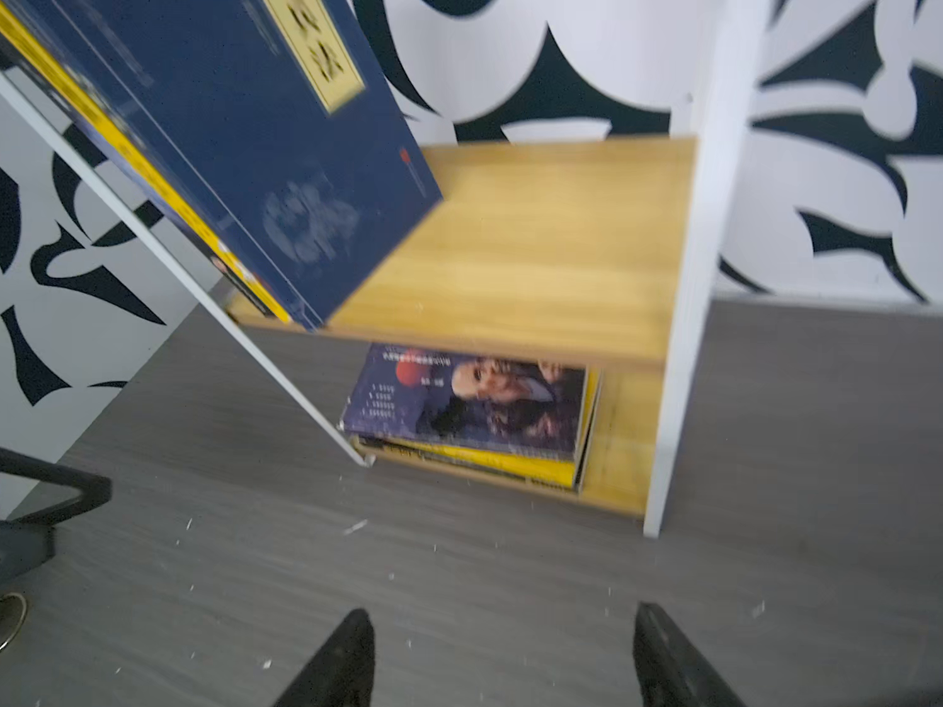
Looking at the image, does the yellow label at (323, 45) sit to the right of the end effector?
no
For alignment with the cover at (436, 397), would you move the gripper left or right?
left
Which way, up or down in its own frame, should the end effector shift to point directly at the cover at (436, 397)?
down
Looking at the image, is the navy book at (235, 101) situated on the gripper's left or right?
left
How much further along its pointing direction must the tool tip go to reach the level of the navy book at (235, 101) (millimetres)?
173 mm
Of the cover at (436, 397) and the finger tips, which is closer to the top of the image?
the cover at (436, 397)
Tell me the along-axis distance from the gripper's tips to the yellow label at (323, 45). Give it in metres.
0.218 m
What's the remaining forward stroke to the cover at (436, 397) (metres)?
0.259 m
